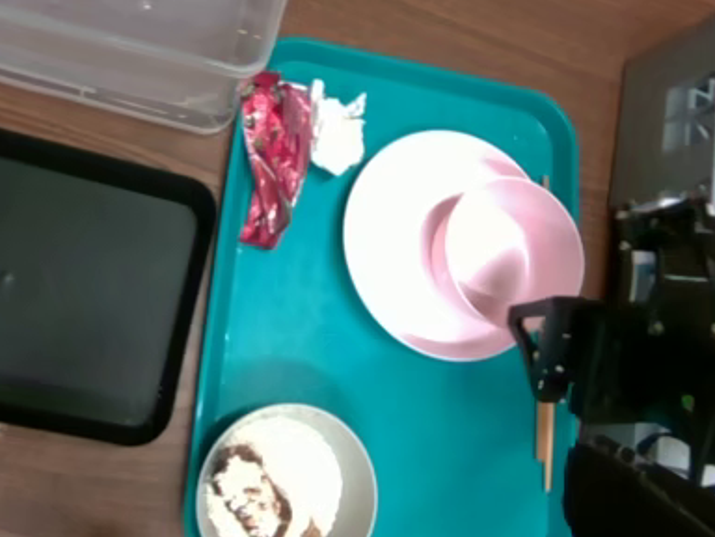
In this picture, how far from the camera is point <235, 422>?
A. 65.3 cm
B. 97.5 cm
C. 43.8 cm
C. 43.8 cm
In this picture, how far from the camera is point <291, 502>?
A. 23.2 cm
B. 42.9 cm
B. 42.9 cm
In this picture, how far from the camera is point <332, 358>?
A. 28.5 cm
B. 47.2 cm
B. 47.2 cm
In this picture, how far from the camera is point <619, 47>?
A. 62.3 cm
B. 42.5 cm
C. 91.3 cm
A. 62.3 cm
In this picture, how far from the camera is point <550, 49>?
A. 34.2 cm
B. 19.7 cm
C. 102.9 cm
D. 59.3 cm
D. 59.3 cm
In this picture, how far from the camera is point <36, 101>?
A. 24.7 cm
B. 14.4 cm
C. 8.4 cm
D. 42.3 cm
D. 42.3 cm
